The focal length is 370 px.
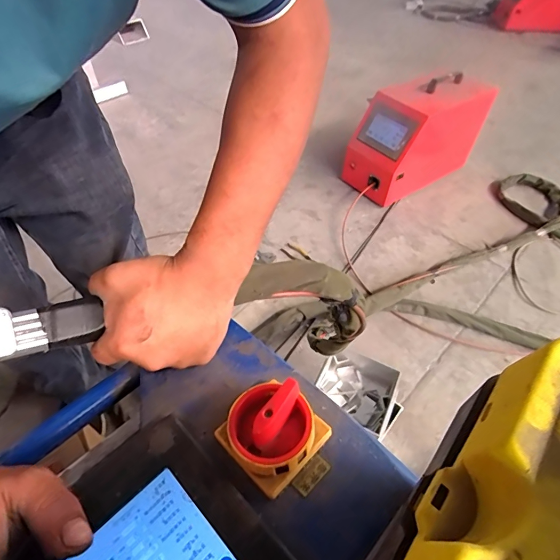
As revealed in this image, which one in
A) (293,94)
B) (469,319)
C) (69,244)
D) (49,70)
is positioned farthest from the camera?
(469,319)

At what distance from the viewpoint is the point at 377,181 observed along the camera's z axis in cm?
147.9

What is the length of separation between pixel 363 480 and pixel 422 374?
0.869 meters

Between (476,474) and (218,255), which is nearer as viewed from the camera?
(476,474)

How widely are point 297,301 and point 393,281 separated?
0.358m

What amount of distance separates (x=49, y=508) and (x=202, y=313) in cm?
15.5

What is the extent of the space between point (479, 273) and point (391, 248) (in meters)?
0.316

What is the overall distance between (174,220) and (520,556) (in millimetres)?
1529

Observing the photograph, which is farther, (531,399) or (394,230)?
(394,230)

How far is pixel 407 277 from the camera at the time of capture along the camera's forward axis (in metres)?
1.275

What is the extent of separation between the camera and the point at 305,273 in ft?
1.358

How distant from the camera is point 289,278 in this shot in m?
0.404

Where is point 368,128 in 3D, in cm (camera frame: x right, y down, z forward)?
(36.3, -62.0, 153.3)

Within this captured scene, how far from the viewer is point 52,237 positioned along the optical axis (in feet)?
1.825

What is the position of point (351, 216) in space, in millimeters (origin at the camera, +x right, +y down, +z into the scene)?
(294, -259, 1536)

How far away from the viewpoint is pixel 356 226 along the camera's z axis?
1477 mm

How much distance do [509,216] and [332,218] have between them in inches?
29.30

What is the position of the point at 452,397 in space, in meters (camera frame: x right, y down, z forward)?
(0.464, 0.315, 1.008)

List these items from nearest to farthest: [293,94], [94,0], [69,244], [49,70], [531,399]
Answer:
[531,399] → [94,0] → [49,70] → [293,94] → [69,244]

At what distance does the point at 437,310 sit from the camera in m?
1.192

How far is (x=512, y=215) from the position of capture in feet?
5.110

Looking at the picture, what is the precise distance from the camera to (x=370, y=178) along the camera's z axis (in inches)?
58.96
